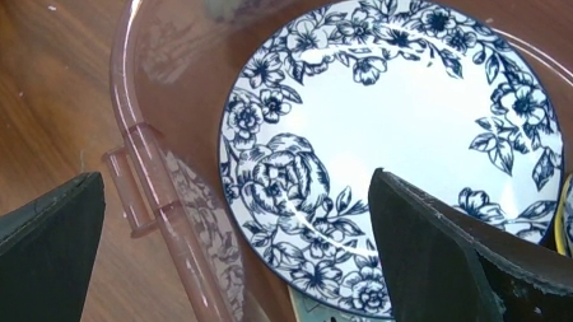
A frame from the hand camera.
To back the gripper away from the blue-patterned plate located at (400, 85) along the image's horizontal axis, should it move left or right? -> left
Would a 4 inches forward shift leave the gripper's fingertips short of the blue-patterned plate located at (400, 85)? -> yes
